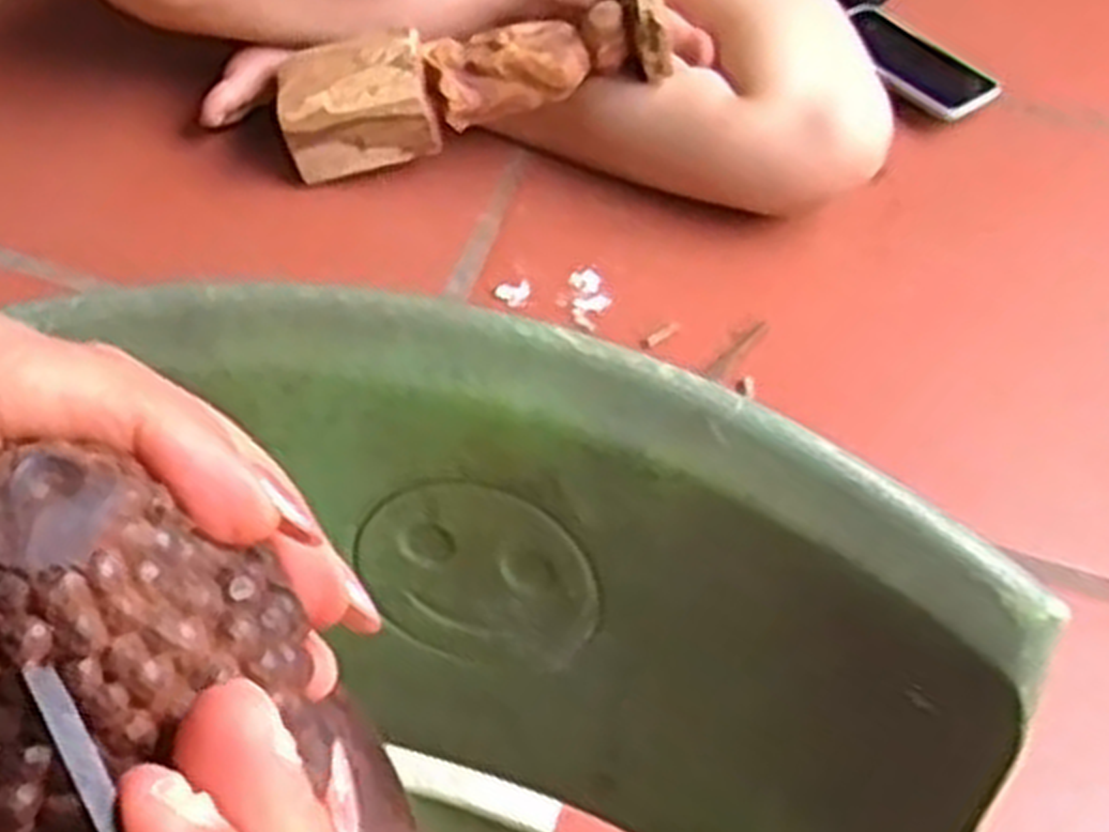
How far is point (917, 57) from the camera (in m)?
1.197
